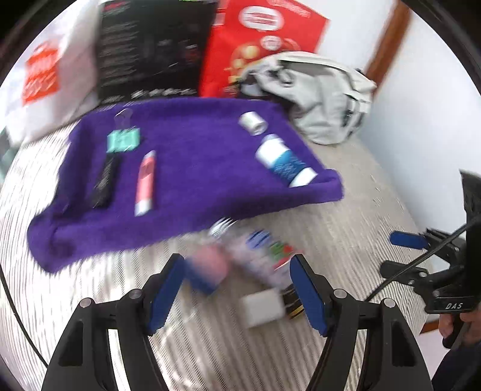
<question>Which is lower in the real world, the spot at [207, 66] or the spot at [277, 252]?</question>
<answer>spot at [277, 252]</answer>
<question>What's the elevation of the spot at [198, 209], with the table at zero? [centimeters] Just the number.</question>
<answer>3.6</answer>
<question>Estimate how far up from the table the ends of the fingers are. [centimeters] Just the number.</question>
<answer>4.3</answer>
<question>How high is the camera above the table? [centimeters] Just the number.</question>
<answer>16.8</answer>
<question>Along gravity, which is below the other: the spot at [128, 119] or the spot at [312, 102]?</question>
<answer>spot at [128, 119]</answer>
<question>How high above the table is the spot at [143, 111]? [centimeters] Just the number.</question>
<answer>2.8</answer>
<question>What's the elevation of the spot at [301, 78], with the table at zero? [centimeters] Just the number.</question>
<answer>11.3</answer>
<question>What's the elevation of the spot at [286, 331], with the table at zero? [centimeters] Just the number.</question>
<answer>0.0</answer>
